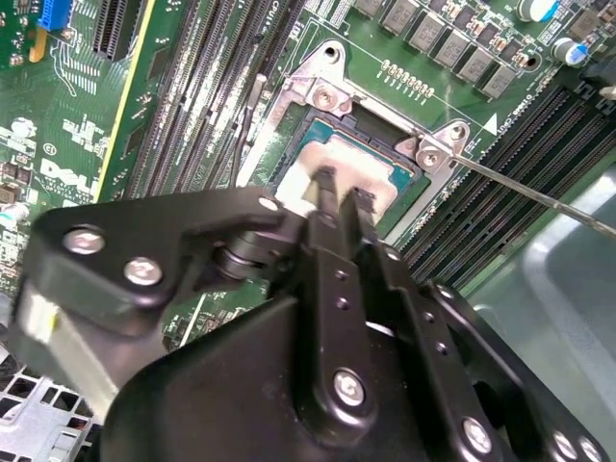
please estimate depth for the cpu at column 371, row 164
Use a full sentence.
Measured from the camera, the cpu at column 371, row 164 is 146 mm away.

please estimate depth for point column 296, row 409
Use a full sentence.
Measured from the camera, point column 296, row 409 is 62 mm away.

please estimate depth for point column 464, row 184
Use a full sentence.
Measured from the camera, point column 464, row 184 is 158 mm away.

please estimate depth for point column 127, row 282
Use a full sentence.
Measured from the camera, point column 127, row 282 is 64 mm away.

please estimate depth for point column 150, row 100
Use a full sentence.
Measured from the camera, point column 150, row 100 is 131 mm away.

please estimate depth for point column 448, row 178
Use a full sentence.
Measured from the camera, point column 448, row 178 is 155 mm away.

